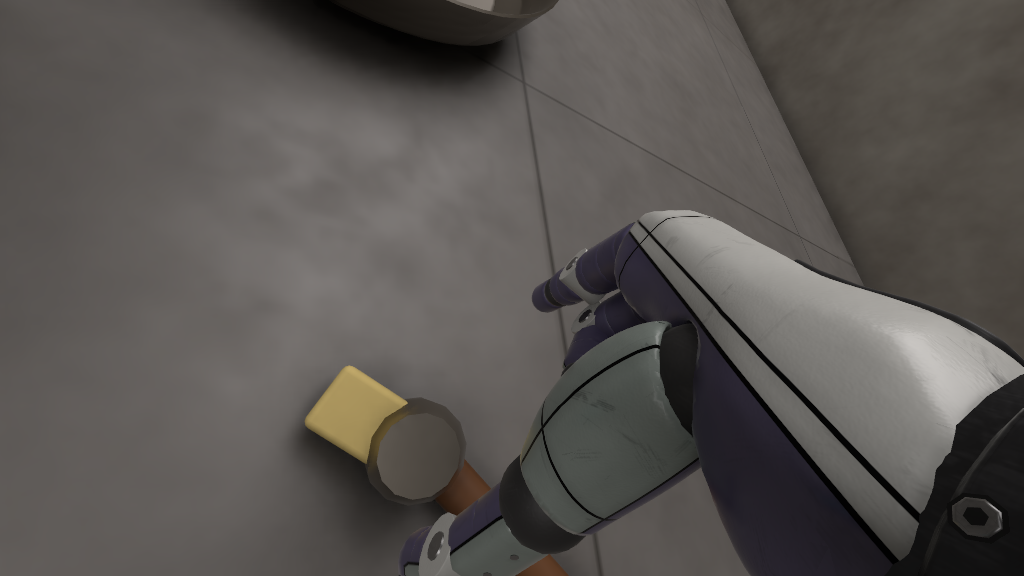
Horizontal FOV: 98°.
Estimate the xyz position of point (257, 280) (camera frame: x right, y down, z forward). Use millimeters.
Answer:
(-139, -4, 243)

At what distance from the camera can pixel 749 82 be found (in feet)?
3.930

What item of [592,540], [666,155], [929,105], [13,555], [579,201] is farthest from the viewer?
[929,105]

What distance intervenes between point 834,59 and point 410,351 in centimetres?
144.5

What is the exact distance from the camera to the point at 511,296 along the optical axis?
35.1 cm

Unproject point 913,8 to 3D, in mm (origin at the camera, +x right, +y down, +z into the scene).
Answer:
(958, -667, 1060)

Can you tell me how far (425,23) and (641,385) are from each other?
377mm

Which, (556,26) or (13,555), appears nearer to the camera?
(13,555)

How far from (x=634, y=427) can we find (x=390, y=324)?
0.223 m

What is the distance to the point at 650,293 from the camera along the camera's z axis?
0.100 metres

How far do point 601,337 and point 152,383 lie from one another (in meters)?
0.198

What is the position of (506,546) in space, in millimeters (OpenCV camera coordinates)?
(-1, 58, 100)

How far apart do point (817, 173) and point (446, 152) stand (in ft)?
3.877

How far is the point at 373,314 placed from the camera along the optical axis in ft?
0.903

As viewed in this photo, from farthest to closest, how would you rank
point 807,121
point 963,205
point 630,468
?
point 807,121 > point 963,205 > point 630,468

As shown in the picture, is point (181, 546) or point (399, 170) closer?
point (181, 546)

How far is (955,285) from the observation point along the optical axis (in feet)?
2.998

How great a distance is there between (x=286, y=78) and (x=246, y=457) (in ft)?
0.814

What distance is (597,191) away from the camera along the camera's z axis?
0.495 metres

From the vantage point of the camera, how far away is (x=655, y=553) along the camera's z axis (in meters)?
0.332

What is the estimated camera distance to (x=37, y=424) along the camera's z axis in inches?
6.80

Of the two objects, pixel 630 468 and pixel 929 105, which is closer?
pixel 630 468

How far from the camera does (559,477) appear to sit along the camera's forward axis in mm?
88
